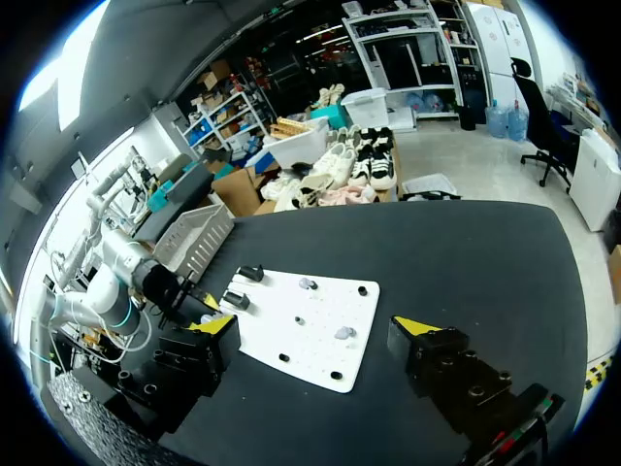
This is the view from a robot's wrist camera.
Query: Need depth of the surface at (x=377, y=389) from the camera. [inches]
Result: 7 in.
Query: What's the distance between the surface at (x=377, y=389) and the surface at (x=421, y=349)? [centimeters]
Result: 19 cm.
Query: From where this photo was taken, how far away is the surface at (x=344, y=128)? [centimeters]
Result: 118 cm.
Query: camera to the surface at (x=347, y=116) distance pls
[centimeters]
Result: 129 cm.
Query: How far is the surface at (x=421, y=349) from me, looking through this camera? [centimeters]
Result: 6 cm.
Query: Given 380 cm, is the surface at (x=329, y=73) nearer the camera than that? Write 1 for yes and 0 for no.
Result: 1
